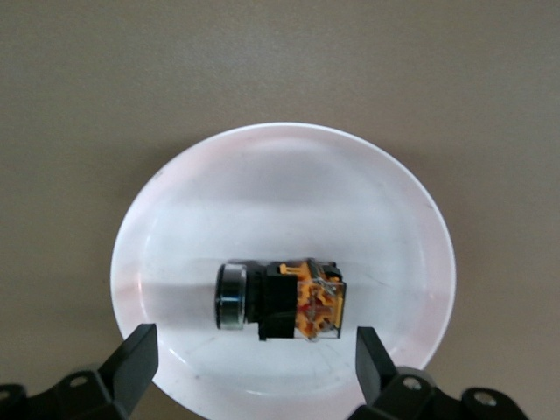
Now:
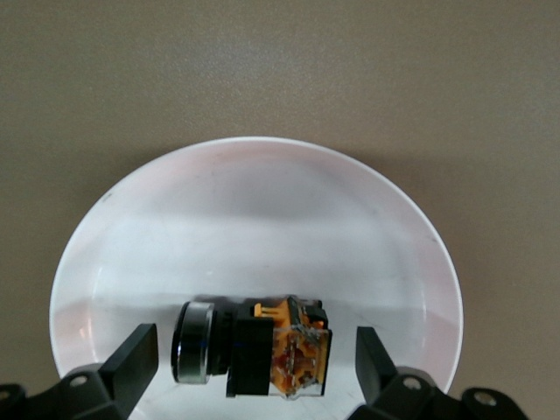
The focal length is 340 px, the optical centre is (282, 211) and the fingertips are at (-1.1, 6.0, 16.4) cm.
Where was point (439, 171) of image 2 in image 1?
[436, 150]
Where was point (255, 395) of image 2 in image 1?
[283, 338]
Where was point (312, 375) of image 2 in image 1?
[330, 321]
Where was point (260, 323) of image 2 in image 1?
[286, 279]
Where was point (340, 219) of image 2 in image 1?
[352, 192]
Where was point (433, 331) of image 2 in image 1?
[430, 286]
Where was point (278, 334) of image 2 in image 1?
[302, 286]
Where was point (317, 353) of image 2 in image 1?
[334, 302]
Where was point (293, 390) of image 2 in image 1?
[314, 334]
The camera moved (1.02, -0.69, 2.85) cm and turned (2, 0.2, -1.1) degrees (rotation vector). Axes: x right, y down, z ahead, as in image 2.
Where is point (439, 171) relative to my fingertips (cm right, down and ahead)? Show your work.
Same point in image 1: (436, 150)
Lens distortion: small
Corrected for the turn = (436, 150) rotated by (-2, -0.2, 1.1) degrees = (435, 165)
Shift in y = 165 - 171 = -6 px, too small to triangulate
Estimated depth ≈ 15.7 cm
Right of the camera = (x - centre x) · depth / focal length = (439 - 282) · 15.7 / 340 = 7.2 cm
Down from the camera = (y - centre y) · depth / focal length = (171 - 211) · 15.7 / 340 = -1.8 cm
From the fingertips = (right, down, depth) - fingertips = (7.2, -1.8, 15.7) - (-1.1, 6.0, 16.4) = (8.3, -7.8, -0.7) cm
Would closing now pinch that exact spot? no
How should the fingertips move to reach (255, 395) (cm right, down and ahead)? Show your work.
Same point in image 1: (283, 338)
Lens distortion: small
Corrected for the turn = (283, 338) rotated by (-2, -0.2, 1.1) degrees = (279, 352)
Shift in y = 352 - 395 = -43 px
Pixels from centre = 352 - 211 = 141 px
Depth = (focal length · move down - pixels from centre · move ahead) / shift = (340 · (-0.69) - 141 · 2.85) / (-43) = (-234.6 - 401.85) / (-43) = -636.45 / (-43) = 14.8 cm
Right of the camera = (x - centre x) · depth / focal length = (255 - 282) · 14.8 / 340 = -1.2 cm
Down from the camera = (y - centre y) · depth / focal length = (395 - 211) · 14.8 / 340 = 8.0 cm
From the fingertips = (right, down, depth) - fingertips = (-1.2, 8.0, 14.8) - (-1.1, 6.0, 16.4) = (-0.1, 2.0, -1.6) cm
Would closing now pinch that exact spot? no
